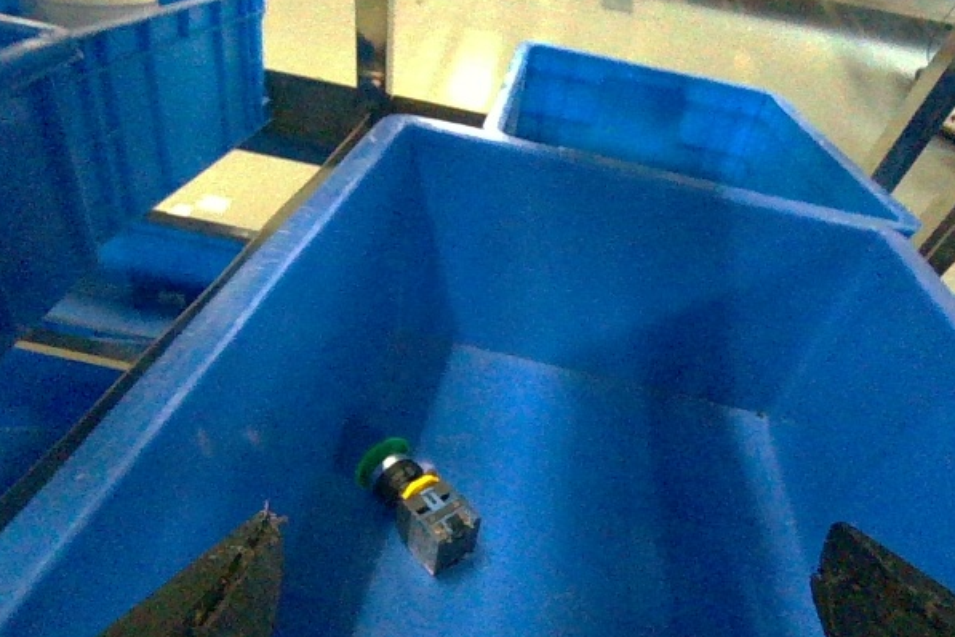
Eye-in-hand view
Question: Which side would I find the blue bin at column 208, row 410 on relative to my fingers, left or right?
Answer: left

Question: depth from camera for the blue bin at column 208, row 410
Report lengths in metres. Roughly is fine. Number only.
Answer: 0.22

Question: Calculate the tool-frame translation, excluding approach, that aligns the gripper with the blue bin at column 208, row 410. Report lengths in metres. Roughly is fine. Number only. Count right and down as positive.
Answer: -0.11, 0.05

